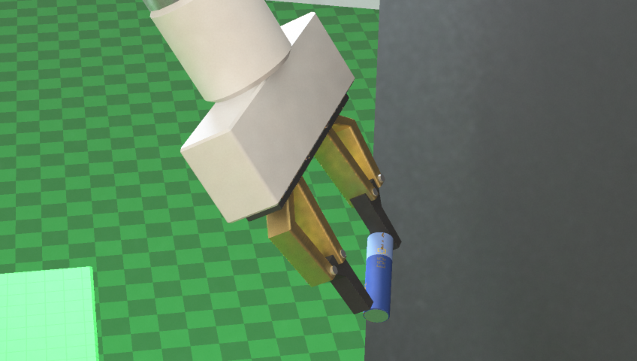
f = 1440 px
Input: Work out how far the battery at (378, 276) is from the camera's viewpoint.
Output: 77.4 cm
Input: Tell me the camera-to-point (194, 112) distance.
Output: 297.3 cm
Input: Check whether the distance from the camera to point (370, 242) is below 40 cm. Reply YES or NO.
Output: NO
